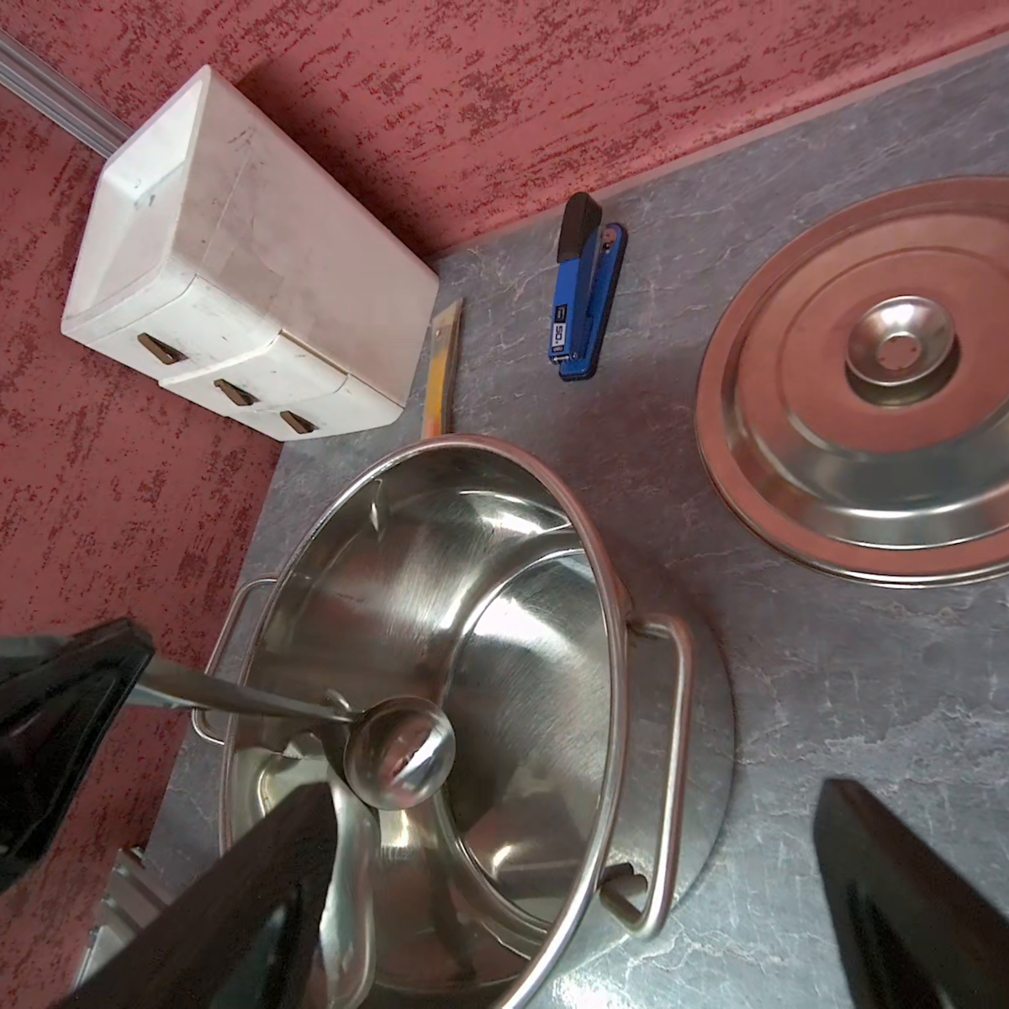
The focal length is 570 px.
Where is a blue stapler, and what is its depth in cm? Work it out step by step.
Location: (590, 246)
Endpoints: (562, 378), (599, 206)
Size in pixels = sqrt((599 - 562)^2 + (378 - 206)^2) = 176 px
True size: about 14.9 cm
Distance from the camera = focal length * true size / size in pixels = 570 * 14.9 / 176 = 48.3 cm
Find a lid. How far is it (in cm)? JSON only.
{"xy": [943, 401], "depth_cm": 32.6}
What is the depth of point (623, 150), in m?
0.572
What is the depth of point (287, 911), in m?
0.084
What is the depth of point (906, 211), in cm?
38.9
